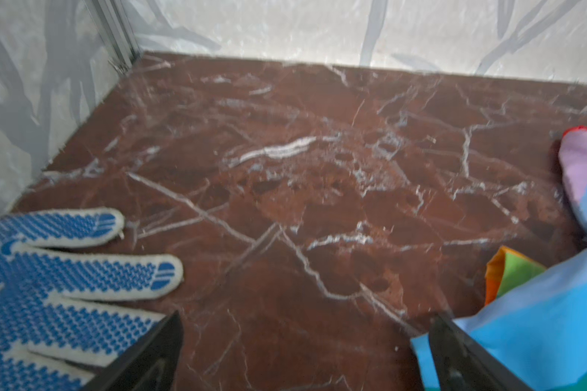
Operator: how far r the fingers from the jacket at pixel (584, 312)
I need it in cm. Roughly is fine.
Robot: approx. 17 cm
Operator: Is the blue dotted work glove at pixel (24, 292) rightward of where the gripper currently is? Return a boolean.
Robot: false
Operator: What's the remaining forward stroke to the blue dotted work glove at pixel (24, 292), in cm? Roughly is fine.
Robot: approx. 6 cm
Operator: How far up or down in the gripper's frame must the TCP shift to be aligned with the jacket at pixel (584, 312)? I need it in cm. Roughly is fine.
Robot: 4 cm down
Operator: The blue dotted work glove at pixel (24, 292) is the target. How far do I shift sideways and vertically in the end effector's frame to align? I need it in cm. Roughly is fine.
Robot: 18 cm left, 4 cm down
